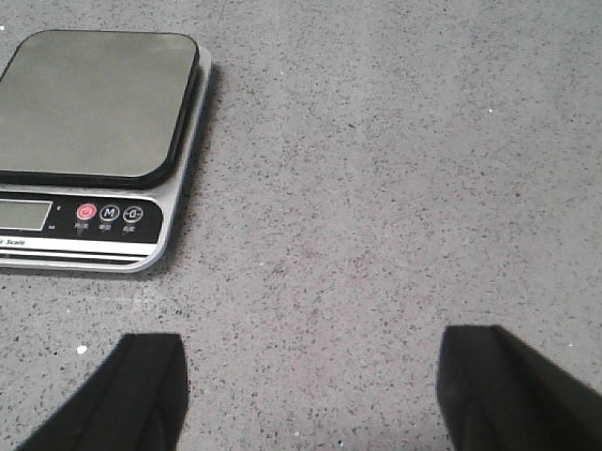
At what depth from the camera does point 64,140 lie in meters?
0.34

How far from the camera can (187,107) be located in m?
0.38

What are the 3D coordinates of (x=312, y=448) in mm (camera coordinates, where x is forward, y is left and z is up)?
(271, -6, -114)

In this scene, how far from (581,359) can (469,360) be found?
0.24 meters

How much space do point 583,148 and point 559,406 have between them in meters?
0.35

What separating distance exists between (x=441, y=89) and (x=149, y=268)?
0.26 m

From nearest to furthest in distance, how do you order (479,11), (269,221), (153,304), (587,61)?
(153,304) → (269,221) → (587,61) → (479,11)

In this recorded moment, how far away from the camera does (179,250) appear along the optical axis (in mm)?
337

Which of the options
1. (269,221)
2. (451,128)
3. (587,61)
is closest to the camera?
(269,221)

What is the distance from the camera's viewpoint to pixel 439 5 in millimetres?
475

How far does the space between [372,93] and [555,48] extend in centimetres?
16.2

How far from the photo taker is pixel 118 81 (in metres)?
0.37

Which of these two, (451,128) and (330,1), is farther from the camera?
(330,1)

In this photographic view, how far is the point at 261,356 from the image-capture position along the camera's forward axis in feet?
0.98

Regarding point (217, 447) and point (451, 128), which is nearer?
point (217, 447)

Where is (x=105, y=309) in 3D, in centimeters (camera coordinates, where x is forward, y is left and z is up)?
(31.6, 11.6, -5.0)

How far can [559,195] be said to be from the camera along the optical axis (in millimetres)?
356

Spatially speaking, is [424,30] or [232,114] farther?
[424,30]

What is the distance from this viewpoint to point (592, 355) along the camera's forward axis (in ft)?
0.97

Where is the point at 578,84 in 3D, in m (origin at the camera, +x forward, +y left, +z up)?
(0.415, -0.217, 0.110)

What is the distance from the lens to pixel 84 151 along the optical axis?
340mm

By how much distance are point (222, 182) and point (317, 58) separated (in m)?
0.15

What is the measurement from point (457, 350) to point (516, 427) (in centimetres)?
1.9
